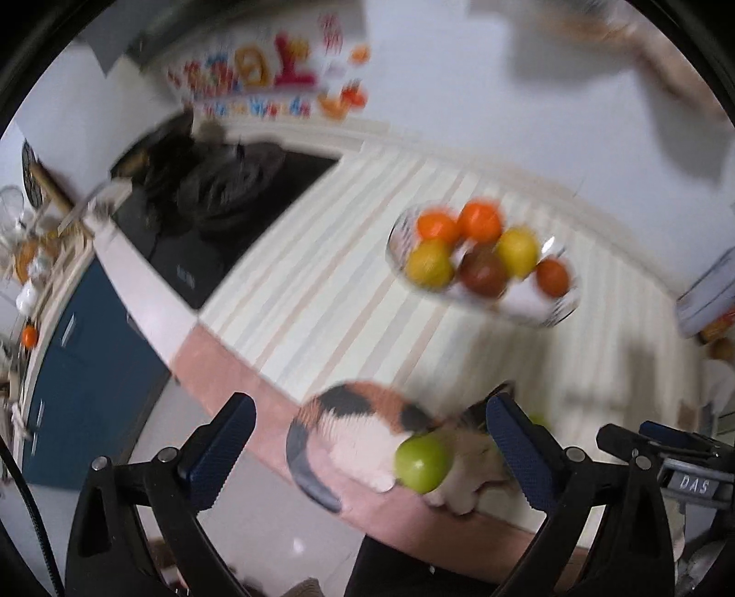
Query: What distance separates the spot at pixel column 387, row 428 from the camera?
Result: 292 millimetres
Query: Is the spot at pixel column 268, row 84 less than 300 millimetres from the camera?
Result: no
Query: Depth estimate for the spot at pixel column 444, row 325, please.
Result: 337 millimetres
Query: How far off is the spot at pixel column 200, row 216 from whoever took this picture?
Result: 427 millimetres
Query: is the spot at pixel column 373, row 80 behind the spot at pixel column 443, row 275 depth-wise
Result: yes
Query: How far off is the spot at pixel column 519, row 317 from whoever took this picture?
Result: 319 millimetres
Query: What's the as-the-crow-flies distance from the spot at pixel column 268, row 84 to the spot at pixel column 443, row 275?
Result: 611 millimetres
Query: I want to know how far the spot at pixel column 387, row 428 is from the spot at pixel column 200, row 216.
Result: 467 millimetres
